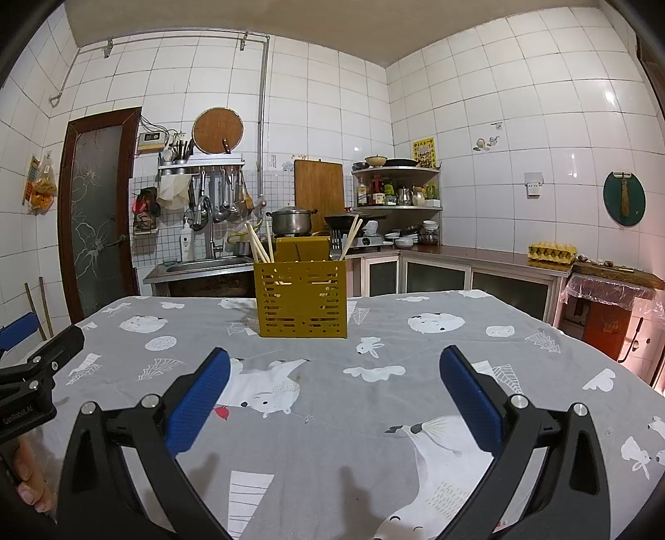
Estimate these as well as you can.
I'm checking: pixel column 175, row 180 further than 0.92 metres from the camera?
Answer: Yes.
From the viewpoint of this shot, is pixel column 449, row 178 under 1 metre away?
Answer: No.
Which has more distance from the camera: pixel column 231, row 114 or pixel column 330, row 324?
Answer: Pixel column 231, row 114.
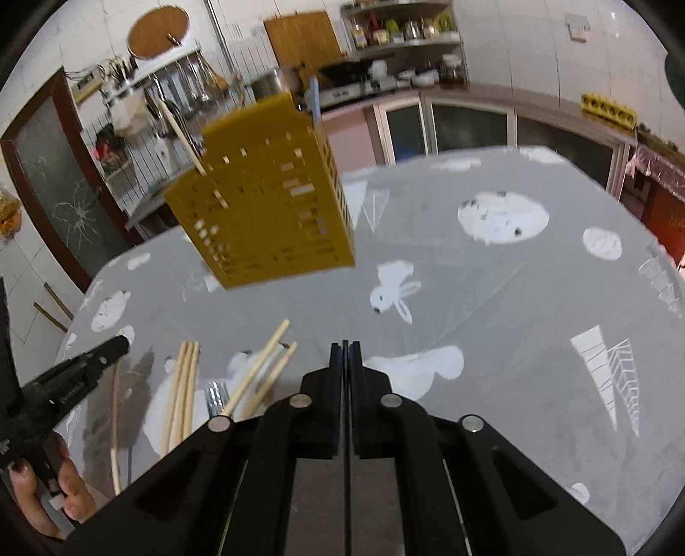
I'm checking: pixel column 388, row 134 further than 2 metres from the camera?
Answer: No.
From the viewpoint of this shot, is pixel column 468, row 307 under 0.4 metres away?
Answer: Yes.
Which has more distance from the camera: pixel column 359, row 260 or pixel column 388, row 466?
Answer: Pixel column 359, row 260.
